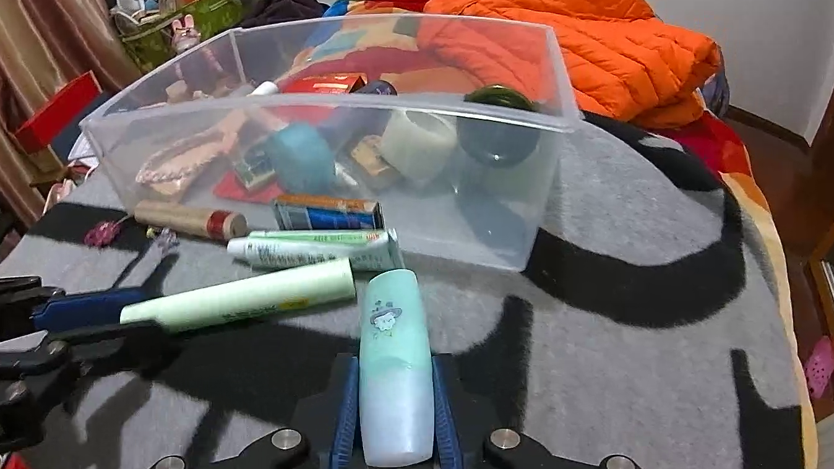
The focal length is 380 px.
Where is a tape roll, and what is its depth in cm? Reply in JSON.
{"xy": [416, 142], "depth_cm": 12.4}
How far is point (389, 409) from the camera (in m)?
0.104
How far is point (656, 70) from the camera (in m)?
0.337
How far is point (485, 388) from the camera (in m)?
0.124
